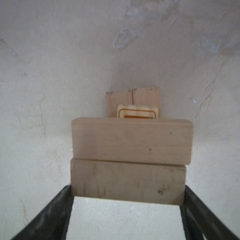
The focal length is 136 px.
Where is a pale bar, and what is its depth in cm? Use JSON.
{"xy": [128, 180], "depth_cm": 8.7}
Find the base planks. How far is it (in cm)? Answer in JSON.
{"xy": [136, 96], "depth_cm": 12.2}
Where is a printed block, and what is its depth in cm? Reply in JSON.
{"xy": [137, 112], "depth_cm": 9.5}
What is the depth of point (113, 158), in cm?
8.7
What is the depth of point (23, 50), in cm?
13.8
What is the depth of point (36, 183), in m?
0.164
